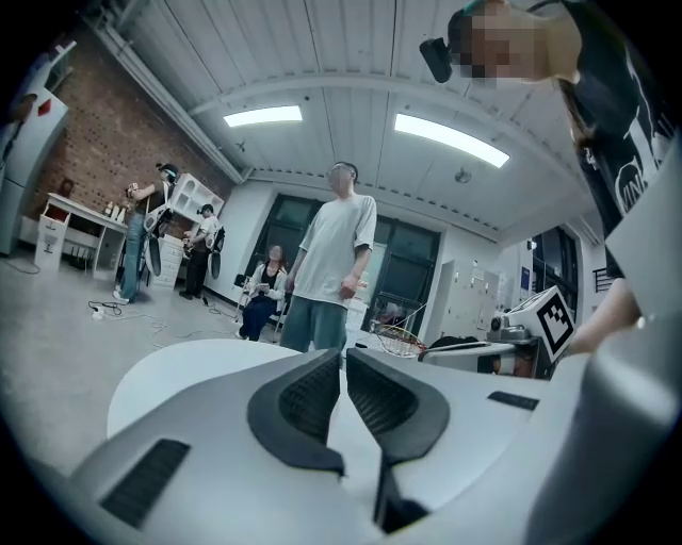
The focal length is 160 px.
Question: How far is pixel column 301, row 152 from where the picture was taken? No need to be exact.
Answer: Close to 228 centimeters.

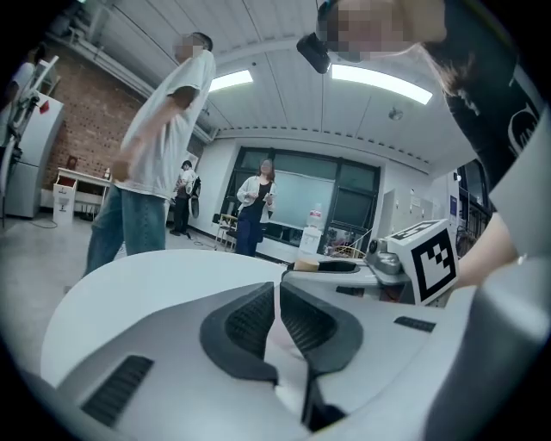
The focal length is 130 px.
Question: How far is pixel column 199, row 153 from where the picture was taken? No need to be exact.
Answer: Close to 312 centimeters.

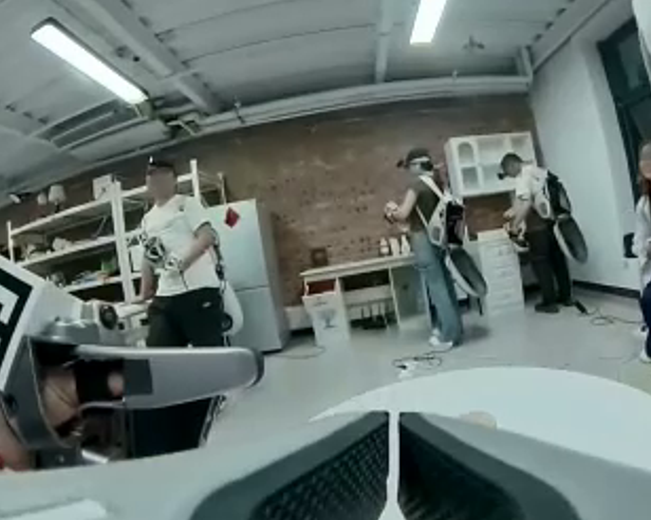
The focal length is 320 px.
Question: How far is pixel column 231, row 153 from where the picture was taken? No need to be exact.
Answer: Close to 370 centimeters.

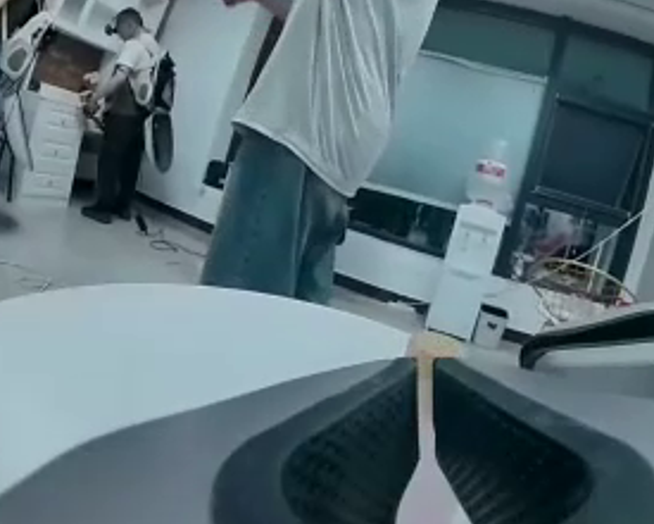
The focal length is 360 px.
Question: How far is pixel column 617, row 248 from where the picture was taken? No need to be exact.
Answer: Close to 224 centimeters.

